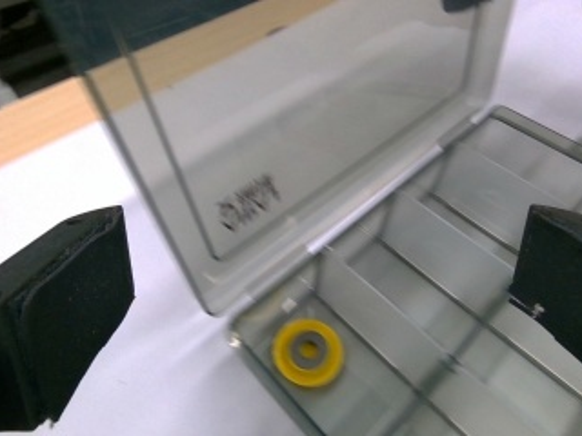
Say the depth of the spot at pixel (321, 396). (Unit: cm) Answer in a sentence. The camera sees the spot at pixel (321, 396) at a depth of 16.6 centimetres.
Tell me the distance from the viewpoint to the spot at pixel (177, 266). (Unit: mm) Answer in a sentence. The estimated depth of the spot at pixel (177, 266) from the camera is 207 millimetres.
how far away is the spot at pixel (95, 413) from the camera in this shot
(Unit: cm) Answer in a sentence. The camera sees the spot at pixel (95, 413) at a depth of 16.3 centimetres.
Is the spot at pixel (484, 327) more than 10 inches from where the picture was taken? No.
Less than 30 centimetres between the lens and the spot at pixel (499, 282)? Yes.
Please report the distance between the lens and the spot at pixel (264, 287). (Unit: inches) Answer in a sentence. From where the picture was taken, the spot at pixel (264, 287) is about 5.9 inches away.
